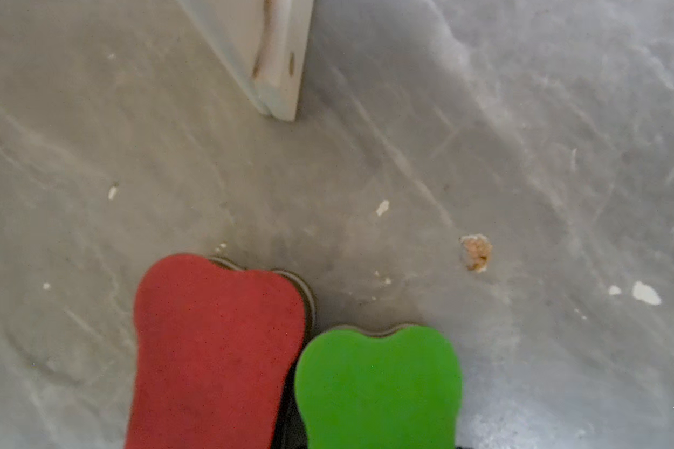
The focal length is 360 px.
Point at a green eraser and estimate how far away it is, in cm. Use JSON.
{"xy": [379, 387], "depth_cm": 8.4}
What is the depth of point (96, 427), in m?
0.104
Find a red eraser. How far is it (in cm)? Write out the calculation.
Position in the image: (210, 399)
Opposite edges: (131, 410), (274, 431)
Size in pixels = sqrt((274 - 131)^2 + (431 - 410)^2) = 145 px
Physical size: about 3.5 cm
Distance from the camera = focal length * physical size / size in pixels = 360 * 3.5 / 145 = 8.7 cm
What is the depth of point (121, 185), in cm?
10.2
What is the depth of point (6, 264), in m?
0.102
